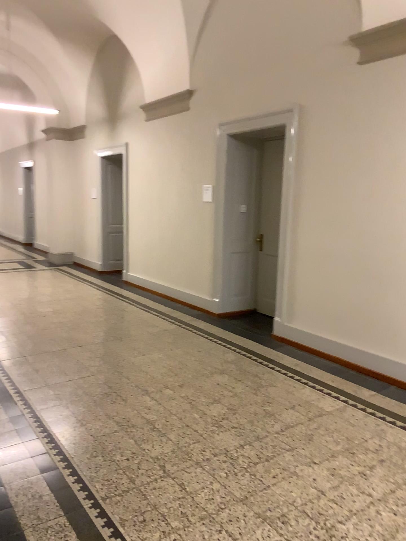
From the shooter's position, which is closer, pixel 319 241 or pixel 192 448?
pixel 192 448

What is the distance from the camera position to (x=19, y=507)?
2.23 meters

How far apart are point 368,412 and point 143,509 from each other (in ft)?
6.19

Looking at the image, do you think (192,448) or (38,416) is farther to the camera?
(38,416)

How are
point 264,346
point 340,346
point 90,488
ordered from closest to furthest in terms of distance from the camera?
point 90,488 < point 340,346 < point 264,346

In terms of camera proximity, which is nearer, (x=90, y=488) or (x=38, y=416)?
(x=90, y=488)

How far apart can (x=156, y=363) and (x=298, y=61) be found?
3.36 m

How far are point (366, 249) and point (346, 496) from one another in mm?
2294

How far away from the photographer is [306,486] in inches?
97.4

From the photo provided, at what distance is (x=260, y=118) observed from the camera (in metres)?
4.95

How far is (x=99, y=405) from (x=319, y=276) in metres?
2.49

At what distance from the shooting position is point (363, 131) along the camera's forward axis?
4027 mm

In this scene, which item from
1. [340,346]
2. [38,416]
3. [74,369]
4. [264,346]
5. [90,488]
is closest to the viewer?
[90,488]

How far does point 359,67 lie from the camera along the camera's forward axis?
404 centimetres

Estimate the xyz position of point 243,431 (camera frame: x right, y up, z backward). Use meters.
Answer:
(0.28, -1.13, -3.05)

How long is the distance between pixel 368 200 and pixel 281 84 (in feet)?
5.49

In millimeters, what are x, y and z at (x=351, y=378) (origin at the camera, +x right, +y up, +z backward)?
(1326, -1014, -3992)

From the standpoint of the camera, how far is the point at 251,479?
2.53 metres

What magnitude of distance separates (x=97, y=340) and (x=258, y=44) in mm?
3721

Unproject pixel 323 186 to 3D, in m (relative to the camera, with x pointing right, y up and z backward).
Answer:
(1.21, 0.78, -4.46)

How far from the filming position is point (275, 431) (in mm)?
3057

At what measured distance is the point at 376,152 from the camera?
3.93 meters

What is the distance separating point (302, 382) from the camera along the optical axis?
12.7ft
